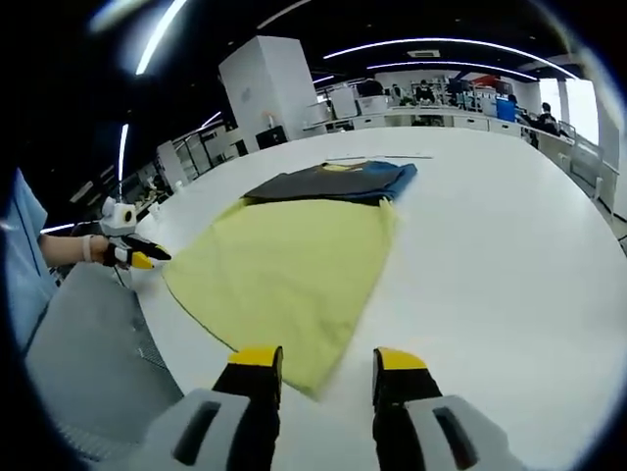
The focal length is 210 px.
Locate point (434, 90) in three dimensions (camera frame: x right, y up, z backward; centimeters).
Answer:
(284.6, 414.1, -358.1)

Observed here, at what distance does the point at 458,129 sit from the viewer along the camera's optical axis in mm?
681

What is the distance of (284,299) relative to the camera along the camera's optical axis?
0.18m

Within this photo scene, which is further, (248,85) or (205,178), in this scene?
(248,85)

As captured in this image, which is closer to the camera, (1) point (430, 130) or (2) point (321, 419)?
(2) point (321, 419)

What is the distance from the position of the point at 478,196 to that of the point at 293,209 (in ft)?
0.96

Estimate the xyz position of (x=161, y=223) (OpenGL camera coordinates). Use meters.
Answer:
(-0.649, 0.109, -0.628)

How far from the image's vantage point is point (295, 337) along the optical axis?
0.488 ft

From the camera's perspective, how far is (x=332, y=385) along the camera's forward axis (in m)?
0.11

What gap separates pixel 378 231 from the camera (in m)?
0.23

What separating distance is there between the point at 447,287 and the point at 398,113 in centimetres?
249.1

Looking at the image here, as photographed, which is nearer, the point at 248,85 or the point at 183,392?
the point at 183,392

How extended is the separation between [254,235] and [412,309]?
23.8cm

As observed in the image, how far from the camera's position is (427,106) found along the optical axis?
345.7 centimetres

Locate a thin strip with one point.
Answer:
(377, 158)

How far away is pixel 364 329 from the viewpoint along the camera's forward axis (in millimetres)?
142

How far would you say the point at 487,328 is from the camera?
10.8cm

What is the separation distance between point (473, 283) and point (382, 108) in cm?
252.4
